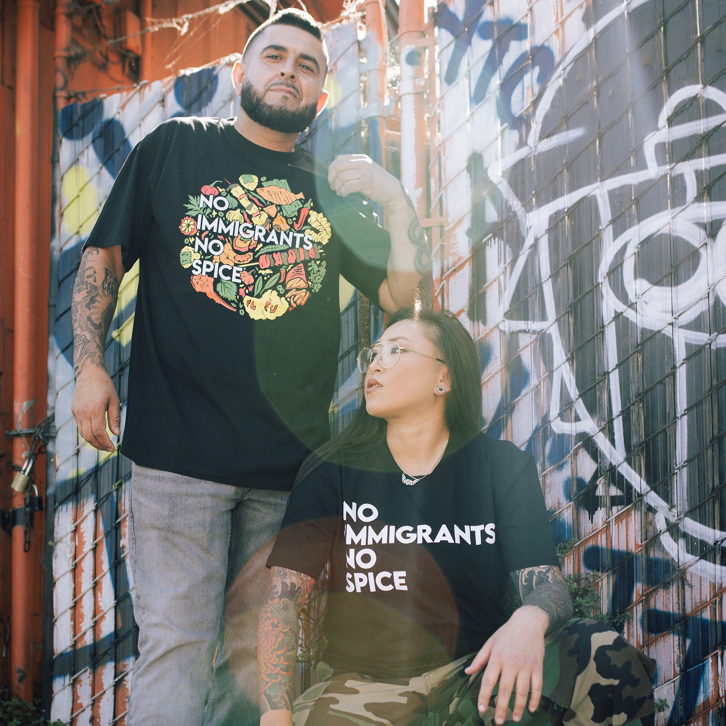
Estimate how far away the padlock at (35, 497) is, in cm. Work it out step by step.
Edge pixels: (32, 481), (32, 513)
True size ≈ 16.0 cm
Size in pixels = 513 - 481 = 32 px
Focal length ≈ 610 px
Depth = focal length · true size / size in pixels = 610 · 16.0 / 32 = 305.0 cm
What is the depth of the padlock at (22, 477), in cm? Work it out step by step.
Edge pixels: (32, 457), (16, 491)
True size ≈ 18.3 cm
Size in pixels = √((32 - 16)² + (491 - 457)²) = 38 px
Depth = focal length · true size / size in pixels = 610 · 18.3 / 38 = 293.8 cm
